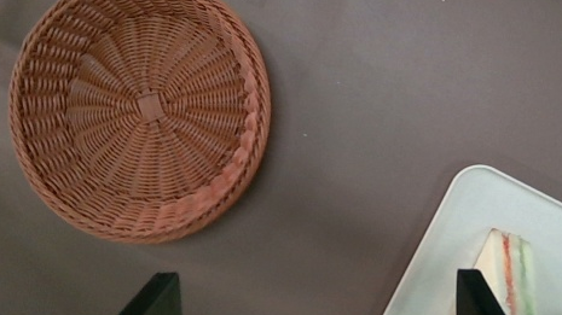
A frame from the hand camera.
the sandwich seen at (500, 275) approach depth from fingertips (mm): 298
hand lateral shift for the sandwich seen at (500, 275) (mm; positive means left): -171
Euclidean distance to the empty basket seen at (142, 105) from fingertips (mm): 449
wrist image vertical delta from the tool axis to the sandwich seen at (500, 275) (mm; use signs: + is up): -177
